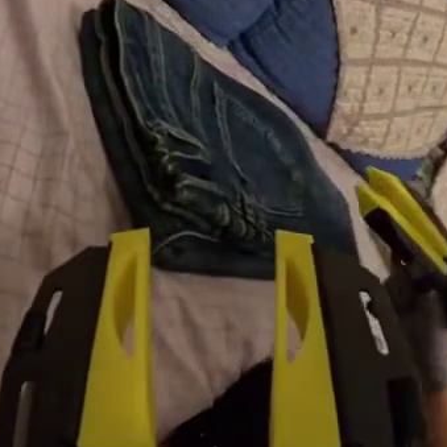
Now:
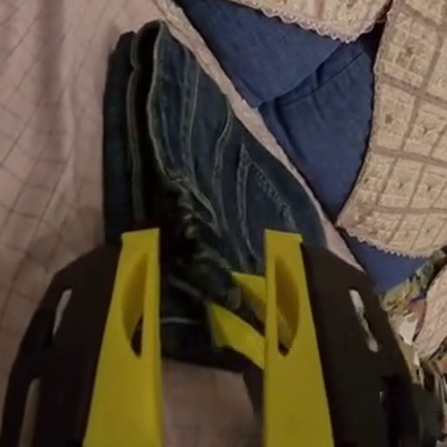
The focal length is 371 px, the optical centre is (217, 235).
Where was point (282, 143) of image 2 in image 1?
[257, 73]
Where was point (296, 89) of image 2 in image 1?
[257, 21]
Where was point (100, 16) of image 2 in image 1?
[60, 1]
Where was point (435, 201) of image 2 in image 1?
[419, 100]
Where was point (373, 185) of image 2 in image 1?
[353, 96]
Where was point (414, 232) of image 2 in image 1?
[405, 134]
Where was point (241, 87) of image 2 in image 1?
[206, 31]
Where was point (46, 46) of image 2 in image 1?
[24, 42]
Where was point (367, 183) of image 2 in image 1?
[347, 96]
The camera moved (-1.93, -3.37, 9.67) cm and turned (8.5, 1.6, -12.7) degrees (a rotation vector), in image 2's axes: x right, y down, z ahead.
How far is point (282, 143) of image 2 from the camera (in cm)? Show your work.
Same point in image 1: (257, 73)
Lens distortion: too large to triangulate
Depth by eye ≈ 159.0 cm
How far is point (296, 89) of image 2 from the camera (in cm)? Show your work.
Same point in image 1: (257, 21)
Lens distortion: too large to triangulate
Depth by eye ≈ 145.1 cm
